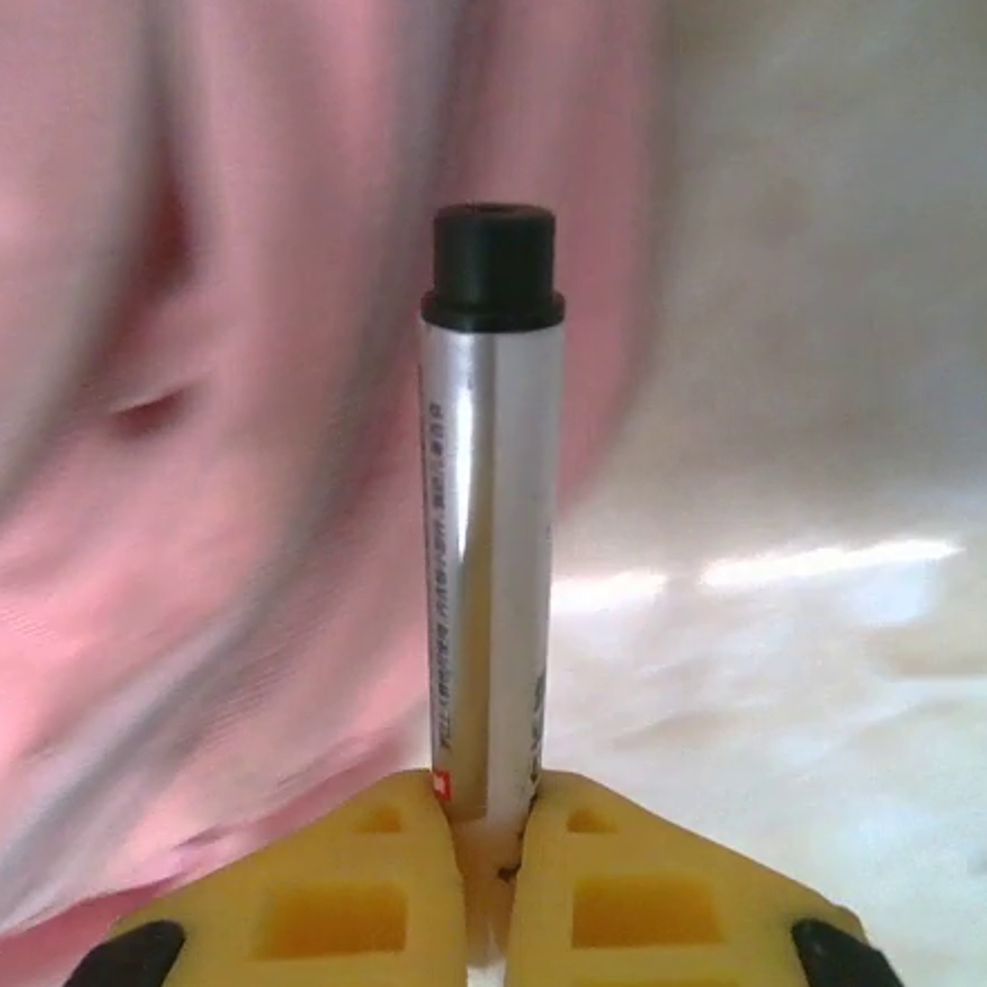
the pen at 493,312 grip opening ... 1 centimetre
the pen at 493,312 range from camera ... 6 centimetres
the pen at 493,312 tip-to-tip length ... 5 centimetres
